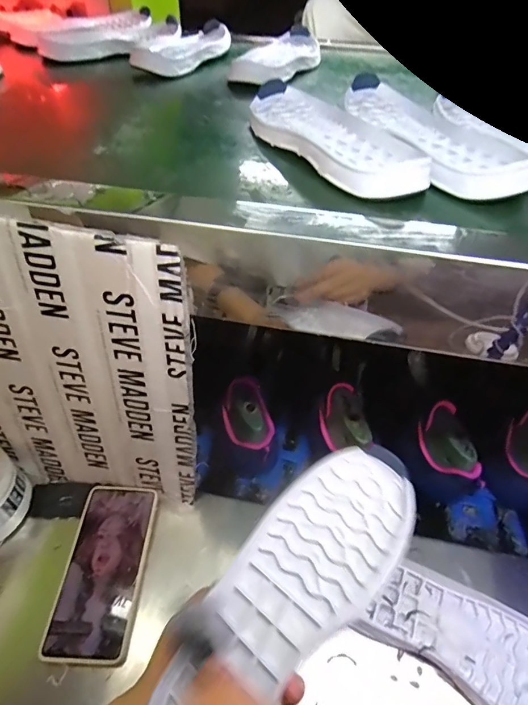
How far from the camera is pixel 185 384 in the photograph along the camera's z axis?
14.82 inches

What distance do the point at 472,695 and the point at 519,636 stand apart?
3.23 inches

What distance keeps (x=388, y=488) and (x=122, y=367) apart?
248 mm

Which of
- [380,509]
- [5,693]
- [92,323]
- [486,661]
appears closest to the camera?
[380,509]

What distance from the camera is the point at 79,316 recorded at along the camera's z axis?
0.351 metres

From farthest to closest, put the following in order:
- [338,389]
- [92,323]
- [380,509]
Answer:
[338,389] > [92,323] > [380,509]

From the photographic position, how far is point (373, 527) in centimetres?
30.1

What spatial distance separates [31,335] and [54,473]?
216mm

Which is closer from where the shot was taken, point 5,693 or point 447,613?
point 447,613

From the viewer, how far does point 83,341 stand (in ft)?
1.202

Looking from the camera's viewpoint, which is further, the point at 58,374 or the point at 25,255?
the point at 58,374

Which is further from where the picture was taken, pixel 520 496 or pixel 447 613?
pixel 520 496

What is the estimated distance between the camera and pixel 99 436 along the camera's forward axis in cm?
44.7

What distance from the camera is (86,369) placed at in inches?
15.18

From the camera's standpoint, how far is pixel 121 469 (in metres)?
0.480

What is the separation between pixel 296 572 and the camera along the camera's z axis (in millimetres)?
306

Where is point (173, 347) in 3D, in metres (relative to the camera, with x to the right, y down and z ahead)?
(-0.078, -0.004, 0.351)

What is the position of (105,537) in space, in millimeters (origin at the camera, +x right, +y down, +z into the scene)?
(-174, 204, 452)

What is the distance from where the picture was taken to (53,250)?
1.036 ft

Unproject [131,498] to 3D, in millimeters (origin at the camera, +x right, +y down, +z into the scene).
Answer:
(-156, 172, 481)

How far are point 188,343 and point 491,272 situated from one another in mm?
479

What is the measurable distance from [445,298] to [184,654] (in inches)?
21.81

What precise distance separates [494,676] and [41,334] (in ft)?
1.721
